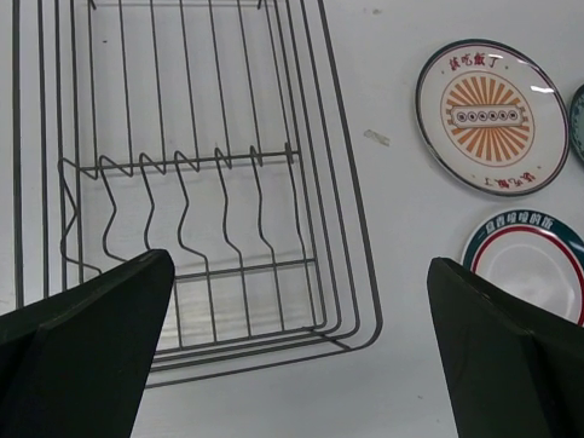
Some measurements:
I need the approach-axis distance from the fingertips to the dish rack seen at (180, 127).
11.3 inches

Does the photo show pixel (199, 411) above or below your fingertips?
below

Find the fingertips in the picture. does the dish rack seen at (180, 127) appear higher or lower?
higher

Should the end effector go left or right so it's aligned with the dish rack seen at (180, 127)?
left

